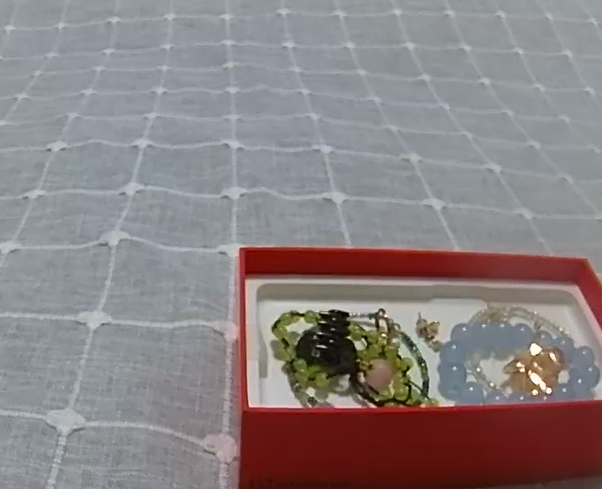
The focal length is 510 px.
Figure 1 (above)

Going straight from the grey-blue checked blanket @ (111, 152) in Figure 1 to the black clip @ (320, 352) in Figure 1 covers 30 centimeters.
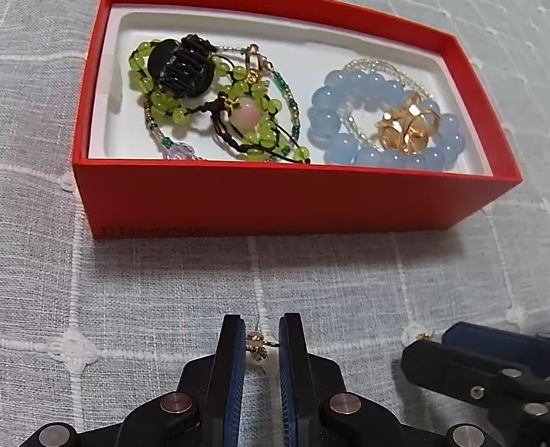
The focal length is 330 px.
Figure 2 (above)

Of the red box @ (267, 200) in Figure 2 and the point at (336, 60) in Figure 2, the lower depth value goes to the red box @ (267, 200) in Figure 2.
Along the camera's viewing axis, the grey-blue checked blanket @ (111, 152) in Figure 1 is 47 centimeters out.
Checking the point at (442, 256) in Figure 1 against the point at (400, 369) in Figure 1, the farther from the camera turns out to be the point at (442, 256) in Figure 1.
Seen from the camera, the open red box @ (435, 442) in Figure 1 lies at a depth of 22 centimeters.
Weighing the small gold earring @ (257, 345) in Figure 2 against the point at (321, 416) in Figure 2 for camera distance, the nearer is the point at (321, 416) in Figure 2.
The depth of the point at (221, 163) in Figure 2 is 11 centimeters.
